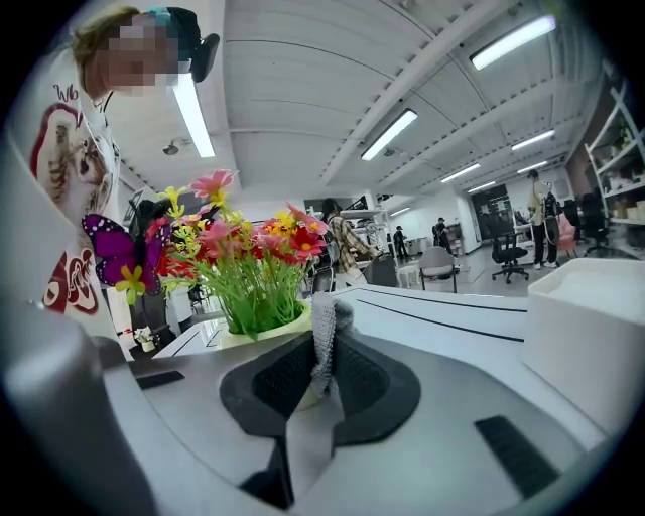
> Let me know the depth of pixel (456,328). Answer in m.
0.163 metres.
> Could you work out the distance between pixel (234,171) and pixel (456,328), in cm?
329.9 centimetres.
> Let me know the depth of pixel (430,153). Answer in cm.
273.1 centimetres.
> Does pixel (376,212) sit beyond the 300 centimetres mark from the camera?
Yes.
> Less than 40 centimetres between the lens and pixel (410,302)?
Yes.
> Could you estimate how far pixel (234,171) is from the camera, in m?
2.344 metres.
